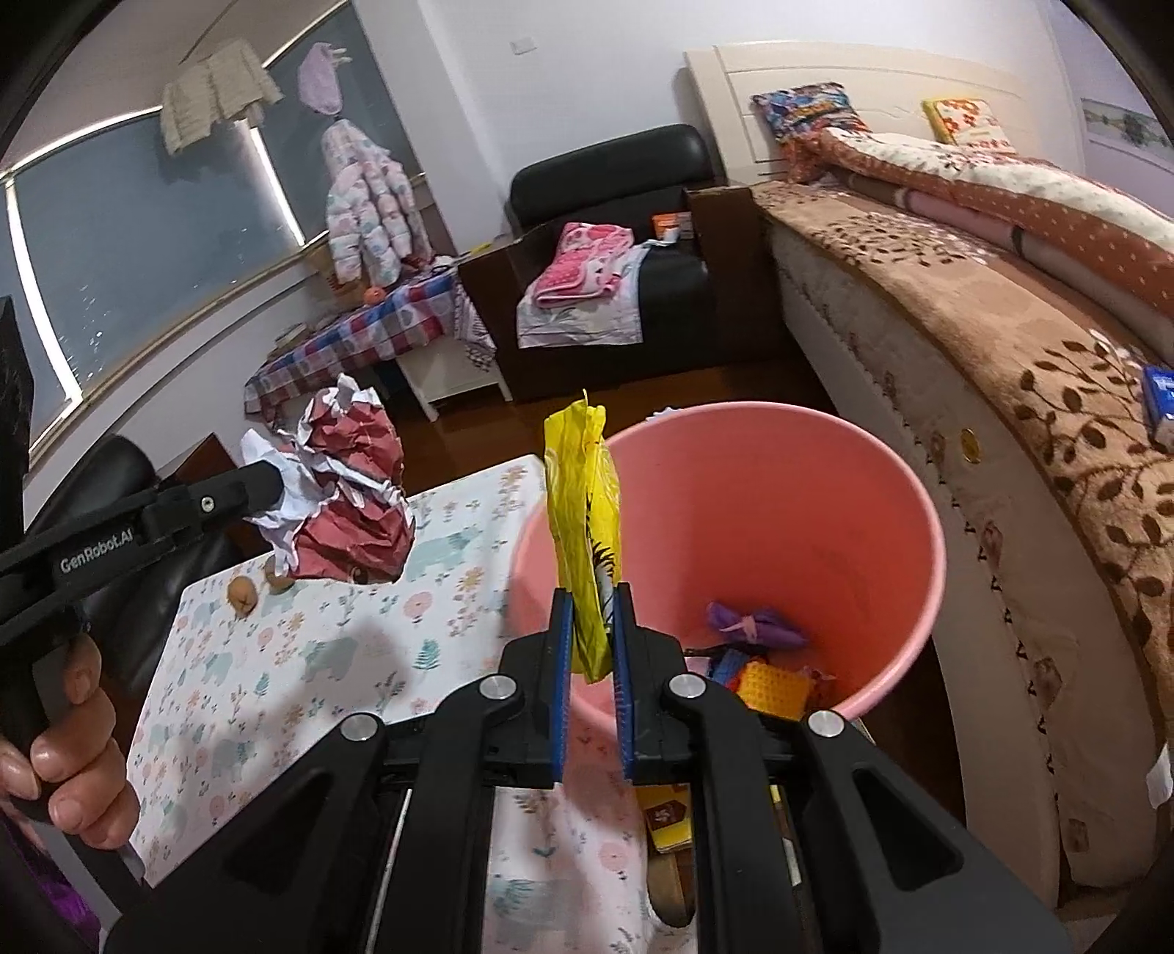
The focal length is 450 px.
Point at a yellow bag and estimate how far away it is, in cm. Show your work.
Location: (580, 472)
Opposite edges: (553, 539), (619, 535)
Span in pixels = sqrt((619 - 553)^2 + (539 - 535)^2) = 66 px
True span: about 1.9 cm
Distance = focal length * true span / span in pixels = 450 * 1.9 / 66 = 13.0 cm
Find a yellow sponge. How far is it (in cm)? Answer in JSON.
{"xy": [772, 690], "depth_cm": 28.8}
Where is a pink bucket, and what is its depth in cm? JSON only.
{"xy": [748, 505], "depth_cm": 32.3}
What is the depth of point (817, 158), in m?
1.028
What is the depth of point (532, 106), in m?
1.409
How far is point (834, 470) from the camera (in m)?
0.260
